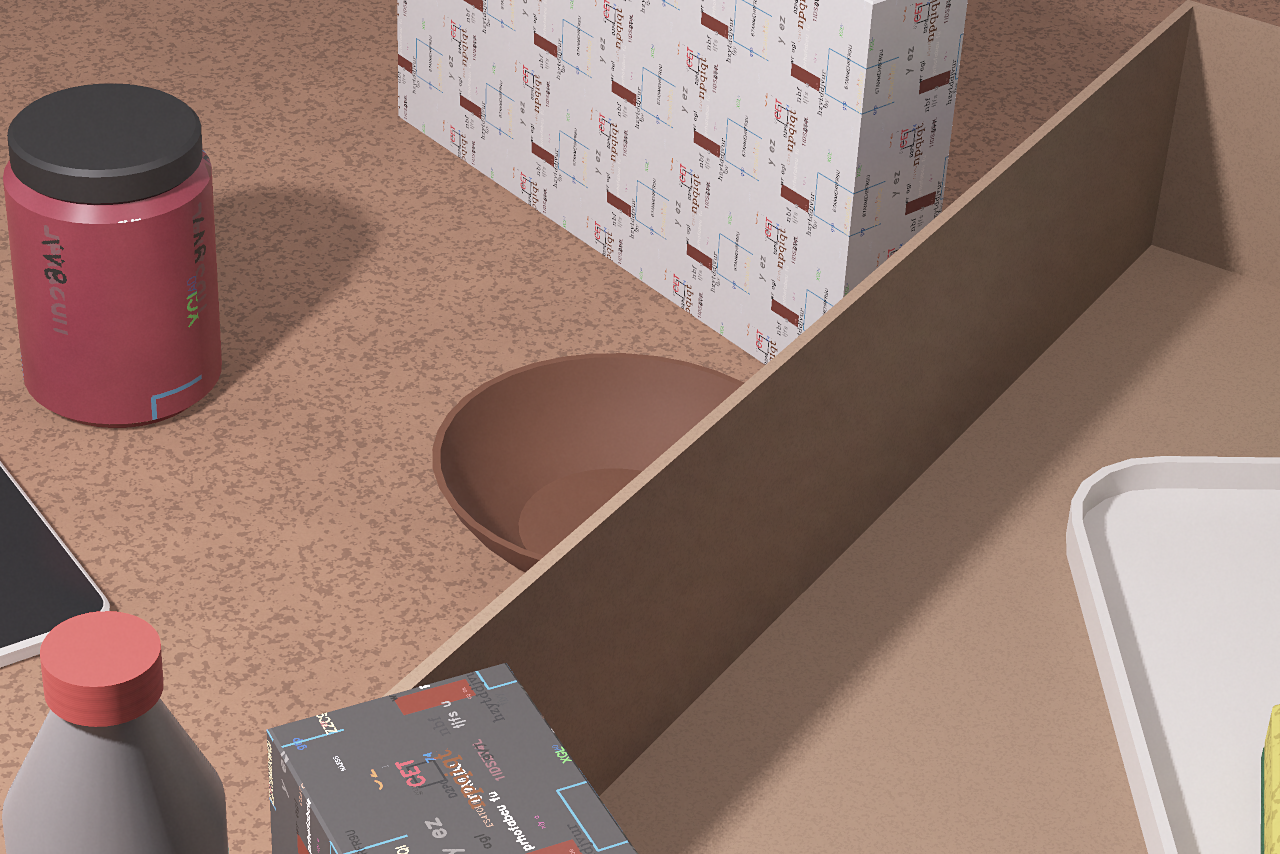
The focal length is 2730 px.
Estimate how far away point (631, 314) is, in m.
1.158
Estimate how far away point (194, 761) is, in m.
0.711
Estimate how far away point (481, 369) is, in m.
1.118
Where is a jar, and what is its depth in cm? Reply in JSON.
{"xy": [113, 254], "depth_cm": 102.1}
